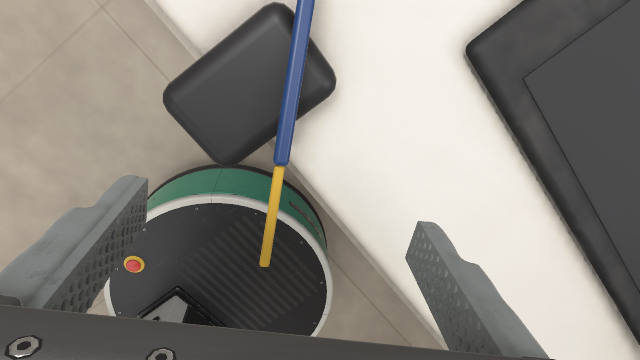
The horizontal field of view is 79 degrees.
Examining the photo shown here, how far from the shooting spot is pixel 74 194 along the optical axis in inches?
44.76

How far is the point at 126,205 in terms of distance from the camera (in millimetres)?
130

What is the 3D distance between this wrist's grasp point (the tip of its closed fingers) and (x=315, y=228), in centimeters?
87.3

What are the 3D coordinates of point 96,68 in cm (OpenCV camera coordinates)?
(-57.7, -28.8, 100.4)

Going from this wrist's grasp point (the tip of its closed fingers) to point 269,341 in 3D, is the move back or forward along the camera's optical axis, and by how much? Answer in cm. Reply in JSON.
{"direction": "back", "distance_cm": 9.1}

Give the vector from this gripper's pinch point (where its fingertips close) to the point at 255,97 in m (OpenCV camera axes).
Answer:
(-0.033, -0.077, 0.122)

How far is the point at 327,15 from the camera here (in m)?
0.294

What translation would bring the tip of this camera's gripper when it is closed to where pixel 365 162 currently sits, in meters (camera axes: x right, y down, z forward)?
(0.054, -0.033, 0.182)

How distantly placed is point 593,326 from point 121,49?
1105 millimetres

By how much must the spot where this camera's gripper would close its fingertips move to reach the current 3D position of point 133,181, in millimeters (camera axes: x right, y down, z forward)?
(-55, -16, -19)

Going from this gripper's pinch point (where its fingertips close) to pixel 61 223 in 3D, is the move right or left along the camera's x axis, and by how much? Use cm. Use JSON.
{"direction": "left", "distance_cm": 6.0}

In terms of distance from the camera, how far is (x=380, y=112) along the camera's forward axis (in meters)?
0.328

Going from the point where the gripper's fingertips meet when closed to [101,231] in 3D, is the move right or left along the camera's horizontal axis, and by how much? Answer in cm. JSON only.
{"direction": "left", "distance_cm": 5.0}

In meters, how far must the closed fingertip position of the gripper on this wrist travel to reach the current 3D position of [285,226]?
0.773

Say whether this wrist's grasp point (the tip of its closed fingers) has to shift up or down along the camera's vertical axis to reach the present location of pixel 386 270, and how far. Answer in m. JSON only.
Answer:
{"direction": "down", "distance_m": 0.076}

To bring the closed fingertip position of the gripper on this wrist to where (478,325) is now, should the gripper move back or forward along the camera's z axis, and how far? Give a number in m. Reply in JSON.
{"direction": "back", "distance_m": 0.050}

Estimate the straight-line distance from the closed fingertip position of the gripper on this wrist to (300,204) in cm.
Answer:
88.9

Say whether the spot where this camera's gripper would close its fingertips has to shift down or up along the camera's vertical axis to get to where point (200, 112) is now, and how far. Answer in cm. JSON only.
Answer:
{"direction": "up", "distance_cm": 6.7}

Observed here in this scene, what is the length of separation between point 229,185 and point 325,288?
1.187 ft

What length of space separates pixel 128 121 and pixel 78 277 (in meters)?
1.085
